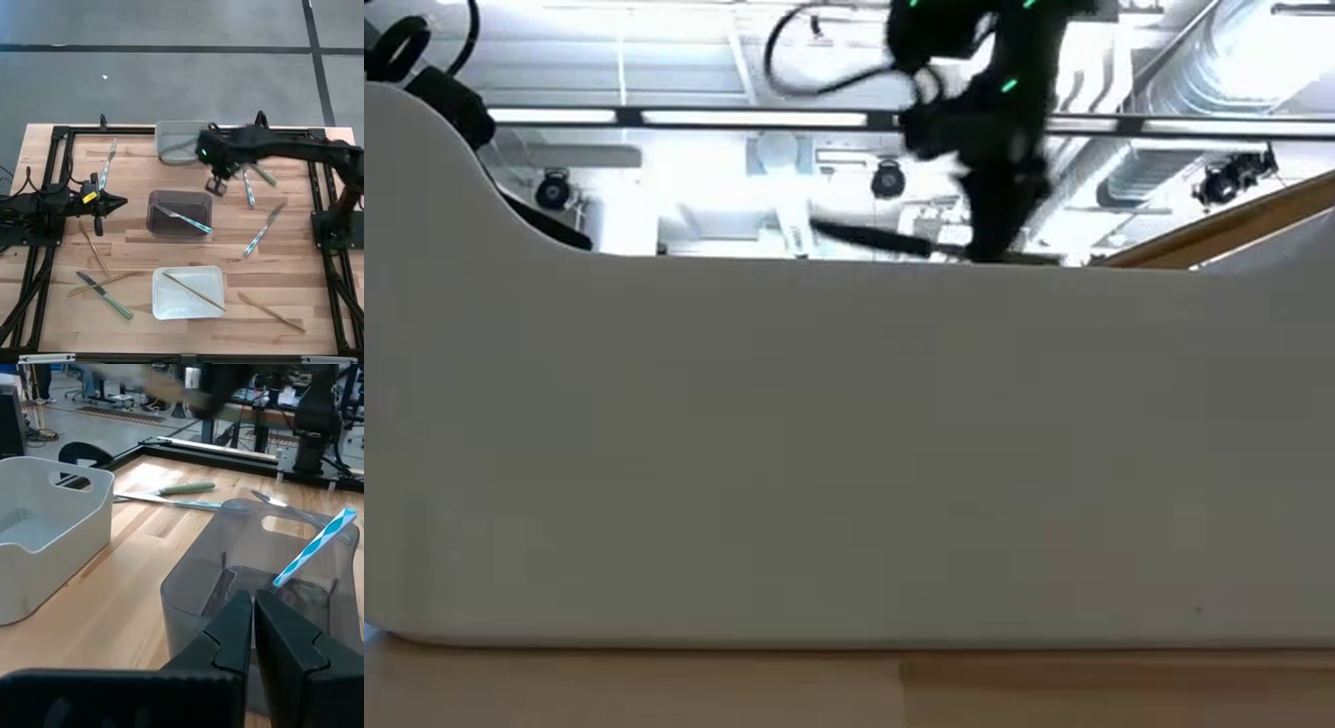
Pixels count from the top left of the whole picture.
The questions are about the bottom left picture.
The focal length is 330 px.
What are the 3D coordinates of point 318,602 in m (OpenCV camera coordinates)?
(0.143, 0.059, 0.328)

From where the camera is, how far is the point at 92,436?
383.1cm

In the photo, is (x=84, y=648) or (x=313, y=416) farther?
(x=313, y=416)

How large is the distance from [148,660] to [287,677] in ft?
0.71

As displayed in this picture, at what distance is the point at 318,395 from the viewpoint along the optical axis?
22.32 inches

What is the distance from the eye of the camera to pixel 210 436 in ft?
5.67

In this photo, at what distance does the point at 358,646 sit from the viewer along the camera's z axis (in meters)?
0.28

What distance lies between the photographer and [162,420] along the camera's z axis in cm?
474.8

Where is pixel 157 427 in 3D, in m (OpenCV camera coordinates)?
(-0.300, -1.571, 4.414)

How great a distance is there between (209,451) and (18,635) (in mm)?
582

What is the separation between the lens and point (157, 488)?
581 mm

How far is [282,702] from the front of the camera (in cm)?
7.0

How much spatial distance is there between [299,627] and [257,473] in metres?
0.65

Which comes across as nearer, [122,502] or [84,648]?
[84,648]

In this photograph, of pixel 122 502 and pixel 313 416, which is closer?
pixel 122 502

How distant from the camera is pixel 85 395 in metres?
5.37

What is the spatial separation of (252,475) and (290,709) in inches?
25.50

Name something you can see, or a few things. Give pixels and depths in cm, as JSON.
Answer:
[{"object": "blue utensil", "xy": [315, 547], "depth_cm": 29.0}]
